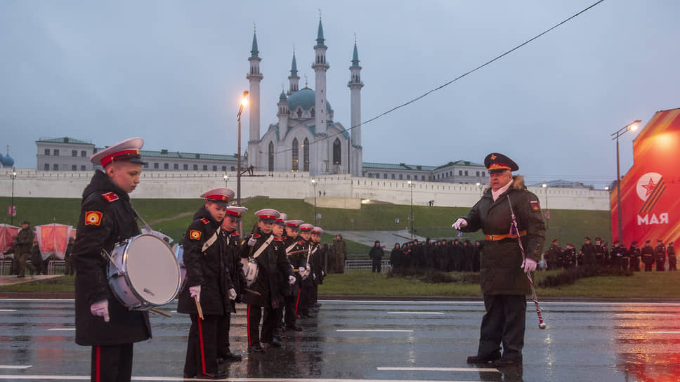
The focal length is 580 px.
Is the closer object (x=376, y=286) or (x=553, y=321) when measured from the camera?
(x=553, y=321)

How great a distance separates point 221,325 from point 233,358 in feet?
1.59

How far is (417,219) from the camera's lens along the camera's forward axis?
77.9 meters

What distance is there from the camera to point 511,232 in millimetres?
6973

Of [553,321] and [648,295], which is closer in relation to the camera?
[553,321]

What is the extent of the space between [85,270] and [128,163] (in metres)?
0.89

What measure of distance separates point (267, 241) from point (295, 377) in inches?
111

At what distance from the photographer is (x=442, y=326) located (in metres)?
10.2

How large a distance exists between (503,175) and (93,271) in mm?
4934

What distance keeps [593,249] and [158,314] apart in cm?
2142

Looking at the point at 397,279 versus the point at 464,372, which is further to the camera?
the point at 397,279

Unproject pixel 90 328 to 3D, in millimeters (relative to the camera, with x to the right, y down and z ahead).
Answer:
(-1761, 976, 4129)

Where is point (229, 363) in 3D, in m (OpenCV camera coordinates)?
(-1.38, 2.15, 7.27)

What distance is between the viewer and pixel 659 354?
7.40 meters

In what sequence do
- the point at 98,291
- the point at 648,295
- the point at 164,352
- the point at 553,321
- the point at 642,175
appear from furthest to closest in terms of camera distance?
the point at 642,175 → the point at 648,295 → the point at 553,321 → the point at 164,352 → the point at 98,291

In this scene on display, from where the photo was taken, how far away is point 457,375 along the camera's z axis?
6.29m

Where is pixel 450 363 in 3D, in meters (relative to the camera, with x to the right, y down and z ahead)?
(1.32, 2.05, 6.94)

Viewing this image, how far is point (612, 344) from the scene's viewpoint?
26.7 feet

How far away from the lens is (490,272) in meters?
6.98

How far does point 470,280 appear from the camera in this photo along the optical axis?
21.8 m

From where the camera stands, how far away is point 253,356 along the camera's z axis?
766cm

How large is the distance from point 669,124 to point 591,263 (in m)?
9.10

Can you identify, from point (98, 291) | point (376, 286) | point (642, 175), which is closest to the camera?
point (98, 291)
